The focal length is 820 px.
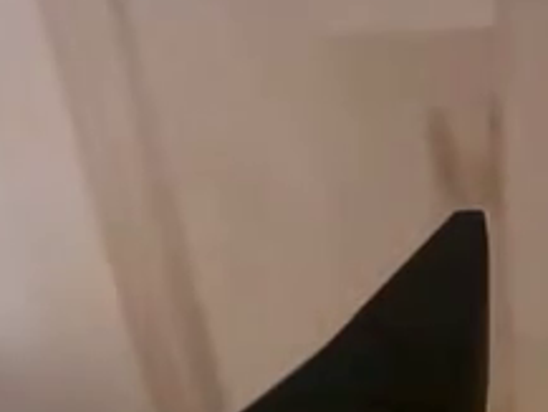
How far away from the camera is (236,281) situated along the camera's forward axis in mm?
256

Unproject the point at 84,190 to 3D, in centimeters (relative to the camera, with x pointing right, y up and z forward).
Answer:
(-5.2, 0.5, 25.4)

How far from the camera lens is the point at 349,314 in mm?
251

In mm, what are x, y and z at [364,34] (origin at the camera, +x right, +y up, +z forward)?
(23, 43, 203)

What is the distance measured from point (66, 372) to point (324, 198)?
0.374 feet

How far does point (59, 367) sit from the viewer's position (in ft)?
0.96

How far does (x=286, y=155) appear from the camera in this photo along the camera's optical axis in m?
0.23

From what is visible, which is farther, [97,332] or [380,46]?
[97,332]

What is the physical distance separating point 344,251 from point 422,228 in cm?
2.5

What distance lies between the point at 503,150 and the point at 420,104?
0.03 meters

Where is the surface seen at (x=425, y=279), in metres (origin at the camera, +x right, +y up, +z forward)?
(0.015, -0.007, 0.080)

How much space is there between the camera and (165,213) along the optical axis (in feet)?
0.82

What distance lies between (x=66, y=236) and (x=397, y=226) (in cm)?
10.0

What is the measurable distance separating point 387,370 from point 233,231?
0.18 metres

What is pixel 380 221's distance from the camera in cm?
23.1

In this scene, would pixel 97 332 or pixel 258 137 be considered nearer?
pixel 258 137

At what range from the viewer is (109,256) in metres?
0.27

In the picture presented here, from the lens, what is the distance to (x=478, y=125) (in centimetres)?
20.7

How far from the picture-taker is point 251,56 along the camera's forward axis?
0.708ft

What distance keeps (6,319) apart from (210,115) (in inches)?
4.21
